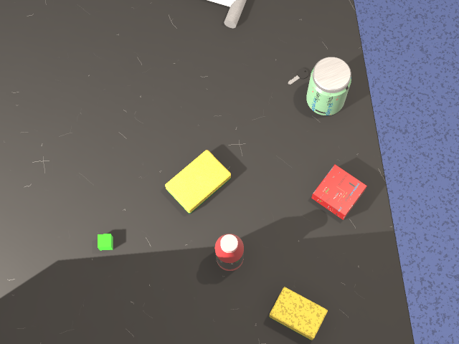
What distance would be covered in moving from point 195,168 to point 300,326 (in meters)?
0.354

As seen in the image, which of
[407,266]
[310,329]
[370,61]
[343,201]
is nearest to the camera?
[310,329]

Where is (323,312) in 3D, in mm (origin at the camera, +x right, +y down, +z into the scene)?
(165, 247, 1214)

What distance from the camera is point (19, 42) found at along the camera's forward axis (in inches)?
57.11

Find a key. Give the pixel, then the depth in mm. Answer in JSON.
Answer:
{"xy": [300, 75], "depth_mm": 1411}

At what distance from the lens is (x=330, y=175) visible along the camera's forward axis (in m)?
1.307

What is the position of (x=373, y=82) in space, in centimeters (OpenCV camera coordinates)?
(46.8, -29.3, 223.9)

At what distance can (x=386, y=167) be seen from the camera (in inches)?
84.09

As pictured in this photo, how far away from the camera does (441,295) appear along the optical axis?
6.550 feet

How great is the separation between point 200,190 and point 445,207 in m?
1.061

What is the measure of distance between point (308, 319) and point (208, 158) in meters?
0.359

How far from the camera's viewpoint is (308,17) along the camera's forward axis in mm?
1462

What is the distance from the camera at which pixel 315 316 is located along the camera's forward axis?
3.975 ft

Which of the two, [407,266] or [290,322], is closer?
[290,322]

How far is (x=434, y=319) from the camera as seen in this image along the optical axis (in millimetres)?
1973

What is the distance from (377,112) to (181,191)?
108.4cm

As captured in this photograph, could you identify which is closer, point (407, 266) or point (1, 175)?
point (1, 175)

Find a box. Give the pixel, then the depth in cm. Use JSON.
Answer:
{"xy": [338, 191], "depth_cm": 129.5}

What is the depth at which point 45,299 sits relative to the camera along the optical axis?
1263 millimetres
